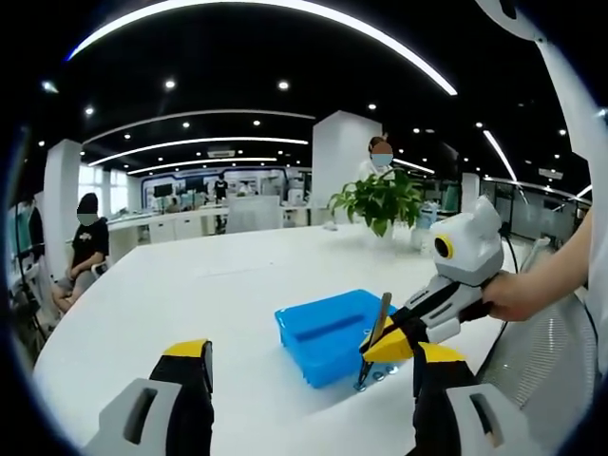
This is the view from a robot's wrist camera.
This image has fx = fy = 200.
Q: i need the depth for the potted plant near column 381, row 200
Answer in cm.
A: About 66.0 cm
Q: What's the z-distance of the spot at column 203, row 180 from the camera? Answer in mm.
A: About 4455 mm
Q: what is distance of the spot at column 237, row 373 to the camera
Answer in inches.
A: About 8.4 in
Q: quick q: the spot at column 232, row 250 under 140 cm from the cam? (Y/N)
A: Y
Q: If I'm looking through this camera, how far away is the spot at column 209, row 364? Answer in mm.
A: About 84 mm
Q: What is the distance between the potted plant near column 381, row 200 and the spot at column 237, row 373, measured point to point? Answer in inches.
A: About 25.6 in
